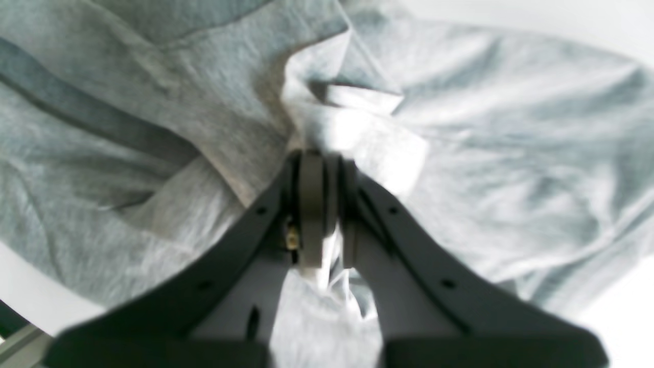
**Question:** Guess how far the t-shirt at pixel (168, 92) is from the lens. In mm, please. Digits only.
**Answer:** 137

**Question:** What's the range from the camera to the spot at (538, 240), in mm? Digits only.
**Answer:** 133

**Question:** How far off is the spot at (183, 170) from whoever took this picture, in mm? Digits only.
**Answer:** 139

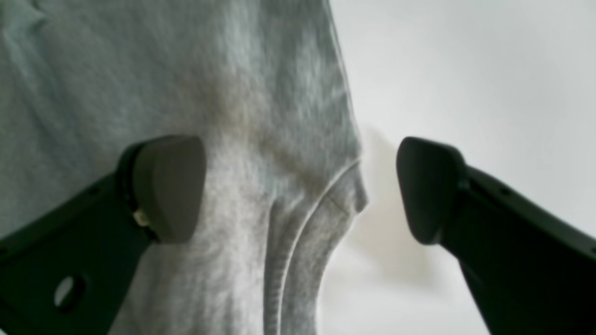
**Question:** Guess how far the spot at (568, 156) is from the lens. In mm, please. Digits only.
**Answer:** 127

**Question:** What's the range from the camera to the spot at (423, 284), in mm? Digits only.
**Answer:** 137

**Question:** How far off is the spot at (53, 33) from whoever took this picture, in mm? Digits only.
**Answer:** 108

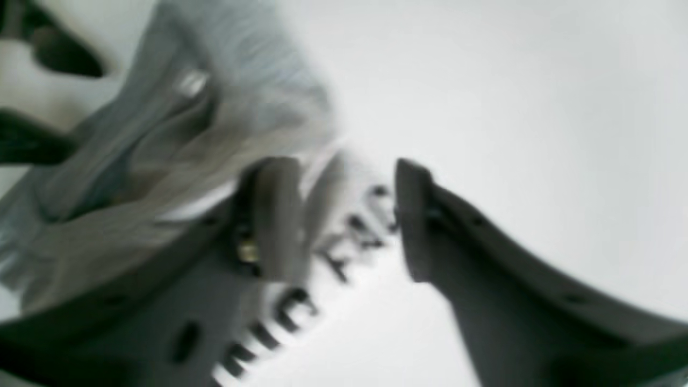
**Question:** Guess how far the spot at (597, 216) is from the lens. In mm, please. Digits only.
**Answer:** 215

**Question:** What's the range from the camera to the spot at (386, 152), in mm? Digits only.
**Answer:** 228

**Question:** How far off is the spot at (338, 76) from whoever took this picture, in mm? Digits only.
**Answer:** 247

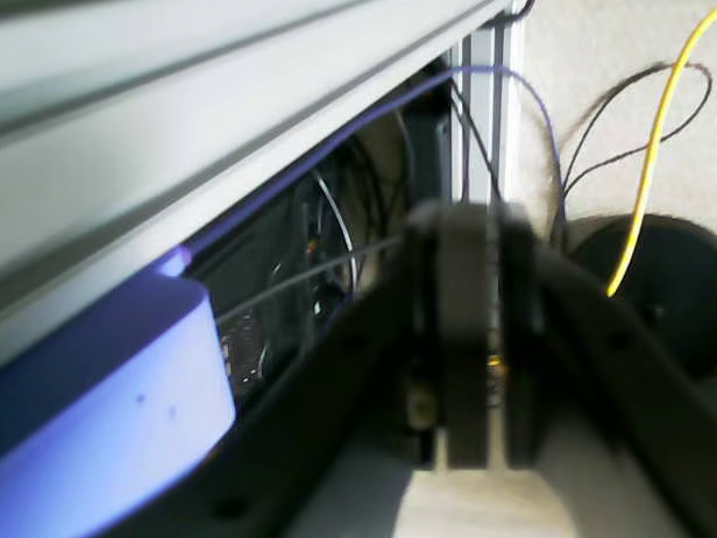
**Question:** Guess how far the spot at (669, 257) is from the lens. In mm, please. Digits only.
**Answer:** 617

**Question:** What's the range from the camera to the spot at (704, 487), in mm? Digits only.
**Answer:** 55

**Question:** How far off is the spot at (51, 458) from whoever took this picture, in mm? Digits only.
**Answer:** 128

